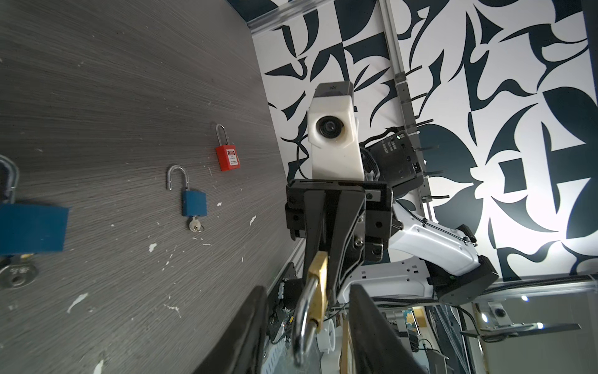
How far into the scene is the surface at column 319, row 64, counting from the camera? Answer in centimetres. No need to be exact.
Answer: 74 centimetres.
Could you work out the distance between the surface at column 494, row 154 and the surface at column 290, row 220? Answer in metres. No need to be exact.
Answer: 0.76 metres.
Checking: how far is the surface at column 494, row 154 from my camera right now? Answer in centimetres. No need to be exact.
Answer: 65 centimetres.
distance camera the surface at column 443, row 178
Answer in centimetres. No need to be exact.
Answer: 69 centimetres.
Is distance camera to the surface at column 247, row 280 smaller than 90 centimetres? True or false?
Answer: True.
